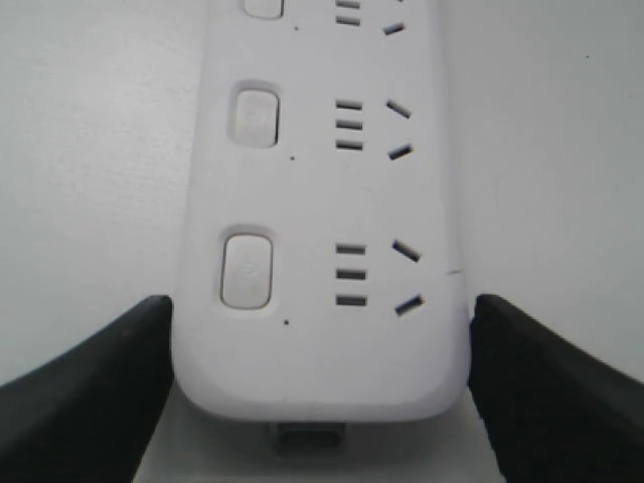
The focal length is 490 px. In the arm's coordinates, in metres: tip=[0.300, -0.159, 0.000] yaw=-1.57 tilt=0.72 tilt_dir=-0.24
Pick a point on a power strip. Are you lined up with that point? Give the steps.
Power strip: at (320, 297)
Where the gripper would land if lowered vertically: (327, 351)
Error right in the image: about -0.004 m
Error up in the image: about 0.011 m
Image right, in the arm's axes = (cos(yaw), sin(yaw)) = (cos(-1.57), sin(-1.57)) = (0.001, -1.000)
Image up, in the arm's axes = (-sin(yaw), cos(yaw)) = (1.000, 0.001)
Move = error right * image right + error up * image up = -0.004 * (0.001, -1.000) + 0.011 * (1.000, 0.001) = (0.011, 0.004) m
Target = tip + move = (0.300, -0.159) + (0.011, 0.004) = (0.311, -0.155) m
Length of the move = sqrt(0.011^2 + 0.004^2) = 0.012 m
Lined up (within 0.02 m)? 0.012 < 0.02, so yes
